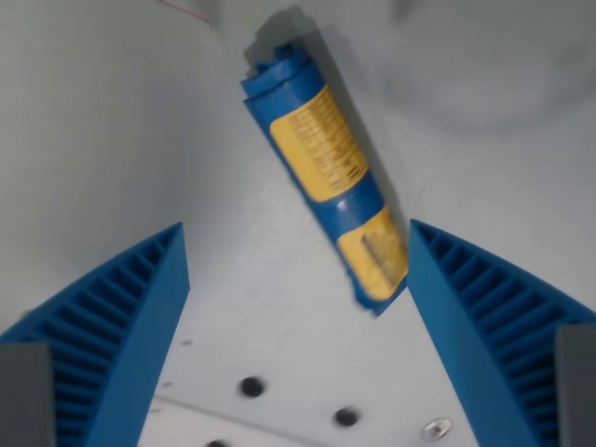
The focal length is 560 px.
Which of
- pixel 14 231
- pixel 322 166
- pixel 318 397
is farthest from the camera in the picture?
pixel 318 397

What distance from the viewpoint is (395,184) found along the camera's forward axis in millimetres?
313

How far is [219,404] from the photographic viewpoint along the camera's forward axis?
0.376m

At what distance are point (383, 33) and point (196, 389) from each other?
24.7cm

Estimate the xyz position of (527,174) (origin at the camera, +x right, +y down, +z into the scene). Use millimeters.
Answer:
(124, -30, 311)

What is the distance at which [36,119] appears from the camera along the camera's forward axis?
29.2 centimetres

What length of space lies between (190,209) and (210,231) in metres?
0.018

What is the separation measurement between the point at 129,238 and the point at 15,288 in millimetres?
77

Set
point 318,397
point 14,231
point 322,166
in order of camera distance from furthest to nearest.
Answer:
point 318,397 > point 14,231 > point 322,166

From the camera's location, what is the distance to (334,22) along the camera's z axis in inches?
10.84

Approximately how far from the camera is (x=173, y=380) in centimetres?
36.7

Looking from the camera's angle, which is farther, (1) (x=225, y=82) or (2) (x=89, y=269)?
(2) (x=89, y=269)

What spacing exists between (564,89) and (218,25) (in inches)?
7.00

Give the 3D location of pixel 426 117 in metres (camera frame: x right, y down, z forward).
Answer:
(0.066, -0.059, 0.296)

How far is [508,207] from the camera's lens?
0.319m

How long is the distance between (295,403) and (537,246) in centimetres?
18.3

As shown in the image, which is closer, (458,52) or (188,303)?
(458,52)

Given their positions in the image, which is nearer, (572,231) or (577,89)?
(577,89)

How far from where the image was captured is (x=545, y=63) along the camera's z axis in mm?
285

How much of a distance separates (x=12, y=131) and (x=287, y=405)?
0.771ft

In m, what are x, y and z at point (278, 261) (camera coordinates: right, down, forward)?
(-0.013, 0.019, 0.332)

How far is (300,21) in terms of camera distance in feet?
0.902

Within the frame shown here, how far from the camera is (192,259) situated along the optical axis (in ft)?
1.082
